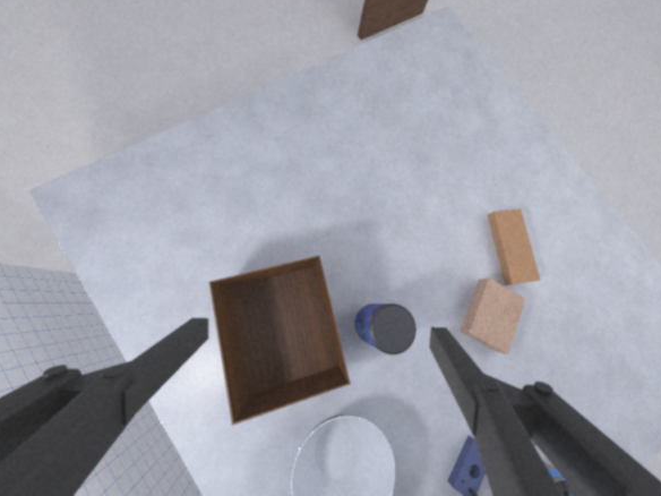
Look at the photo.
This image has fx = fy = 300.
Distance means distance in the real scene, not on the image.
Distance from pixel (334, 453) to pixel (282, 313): 22 centimetres
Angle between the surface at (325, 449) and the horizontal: 0°
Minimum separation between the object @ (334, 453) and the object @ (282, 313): 4 centimetres
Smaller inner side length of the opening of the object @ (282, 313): 14 centimetres
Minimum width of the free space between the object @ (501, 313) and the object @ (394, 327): 13 centimetres
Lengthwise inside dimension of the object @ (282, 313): 17 centimetres
